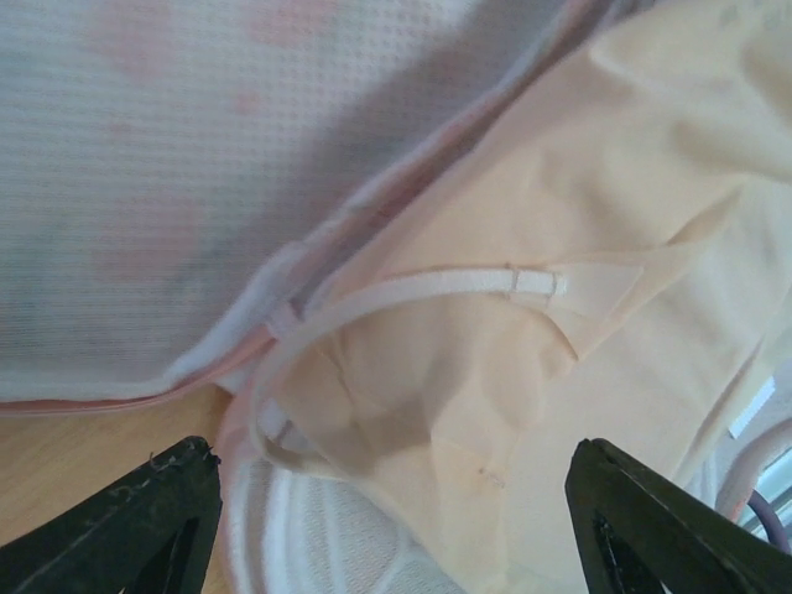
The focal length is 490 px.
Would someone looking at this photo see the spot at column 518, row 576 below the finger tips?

yes

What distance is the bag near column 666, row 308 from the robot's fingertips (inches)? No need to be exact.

4

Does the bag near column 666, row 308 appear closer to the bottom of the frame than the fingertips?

no

